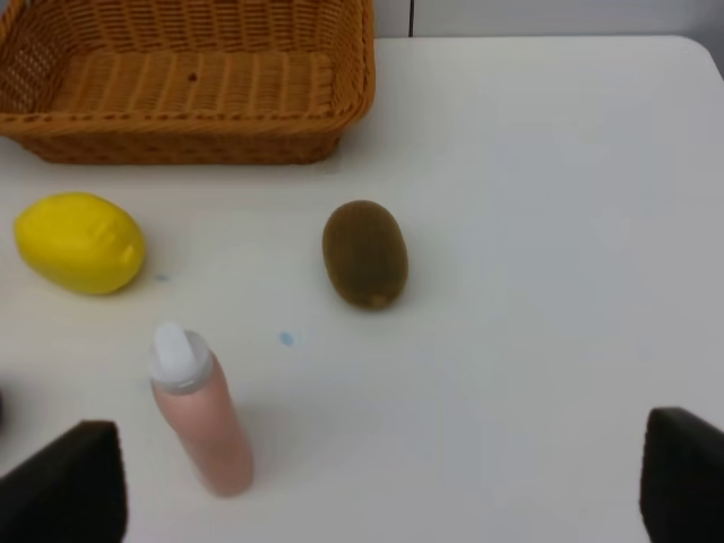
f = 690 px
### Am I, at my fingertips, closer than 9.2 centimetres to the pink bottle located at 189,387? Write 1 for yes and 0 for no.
0

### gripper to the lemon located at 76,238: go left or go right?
Left

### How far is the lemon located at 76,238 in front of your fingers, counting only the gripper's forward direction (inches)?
11.8 inches

